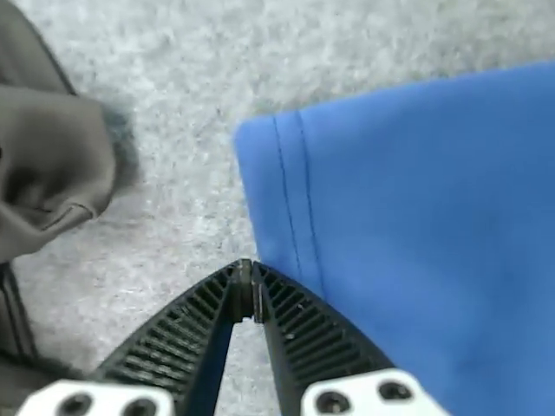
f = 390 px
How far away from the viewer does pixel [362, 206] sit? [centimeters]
I'd estimate 12.2 cm.
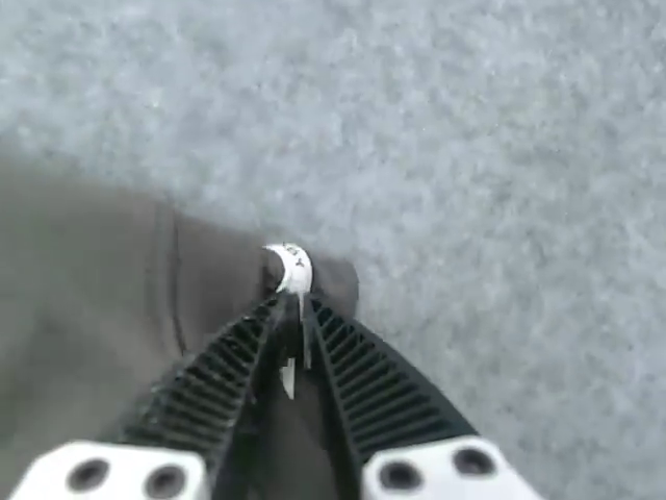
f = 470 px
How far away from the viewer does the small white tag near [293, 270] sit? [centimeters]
I'd estimate 12.5 cm.
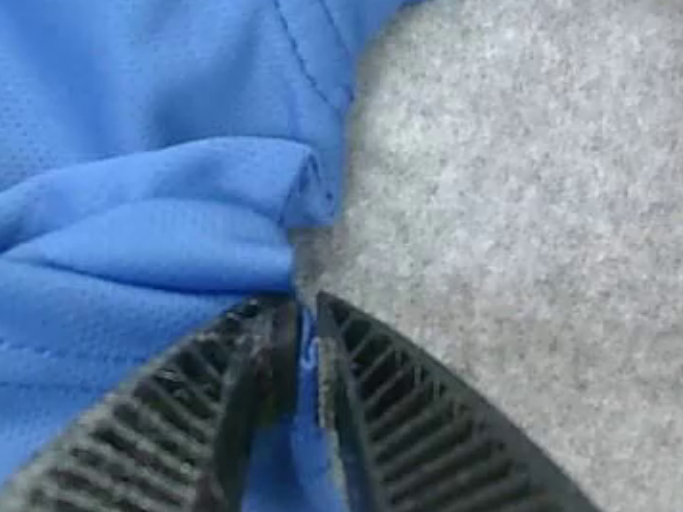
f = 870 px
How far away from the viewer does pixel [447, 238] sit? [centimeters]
I'd estimate 13.9 cm.
